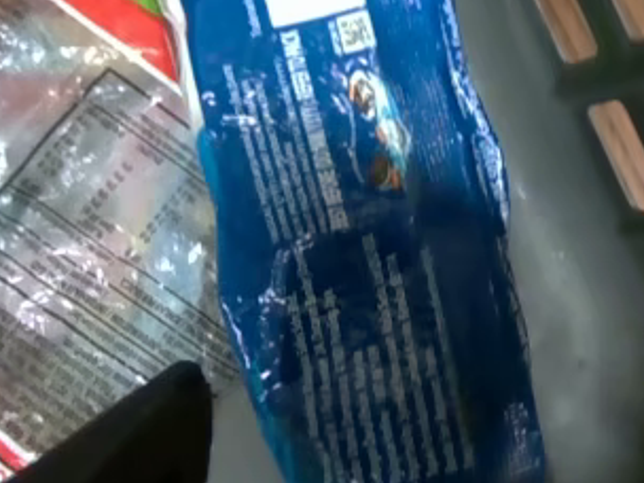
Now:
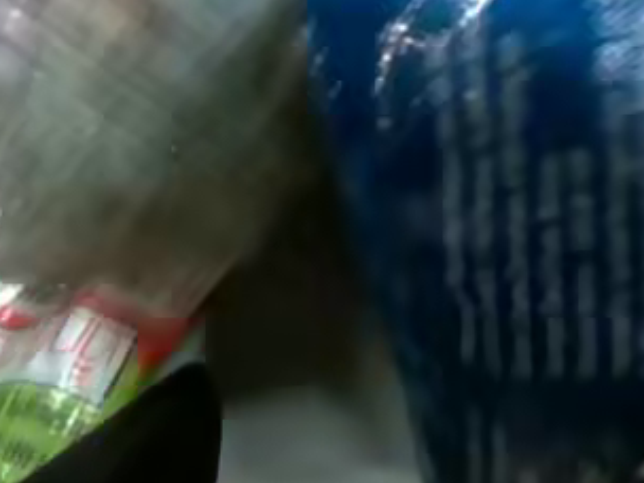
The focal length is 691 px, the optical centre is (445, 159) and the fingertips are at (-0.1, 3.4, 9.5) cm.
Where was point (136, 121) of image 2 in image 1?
[127, 359]
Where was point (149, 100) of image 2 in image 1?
[133, 344]
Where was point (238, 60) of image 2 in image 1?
[184, 318]
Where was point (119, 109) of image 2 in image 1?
[117, 350]
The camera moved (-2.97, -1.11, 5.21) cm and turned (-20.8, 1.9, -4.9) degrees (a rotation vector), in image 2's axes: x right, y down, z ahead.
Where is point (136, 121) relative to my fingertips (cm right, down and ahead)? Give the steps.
In image 1: (127, 359)
Lens distortion: small
Without the rotation = (127, 359) rotated by (20.8, -1.9, 4.9) degrees = (104, 76)
Shift in y = 76 - 121 = -45 px
Pixels from centre = 76 - 159 = -83 px
Depth = (focal length * move down - pixels from centre * move ahead) / shift = (691 * (-1.11) - (-83) * 5.21) / (-45) = (-767.01 - (-432.43)) / (-45) = -334.58 / (-45) = 7.4 cm
Right of the camera = (x - centre x) * depth / focal length = (136 - 445) * 7.4 / 691 = -3.3 cm
Down from the camera = (y - centre y) * depth / focal length = (121 - 159) * 7.4 / 691 = -0.4 cm
Offset = (right, down, depth) - fingertips = (-3.3, -0.4, 7.4) - (-0.1, 3.4, 9.5) = (-3.2, -3.8, -2.1) cm
If I closed now, would that point be between the fingertips? no
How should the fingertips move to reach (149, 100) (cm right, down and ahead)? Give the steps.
In image 1: (133, 344)
Lens distortion: too large to triangulate
Depth by eye: about 7.8 cm
Right of the camera = (x - centre x) * depth / focal length = (149 - 445) * 7.8 / 691 = -3.3 cm
Down from the camera = (y - centre y) * depth / focal length = (100 - 159) * 7.8 / 691 = -0.7 cm
Offset = (right, down, depth) - fingertips = (-3.3, -0.7, 7.8) - (-0.1, 3.4, 9.5) = (-3.2, -4.1, -1.7) cm
If I closed now, would that point be between the fingertips? no
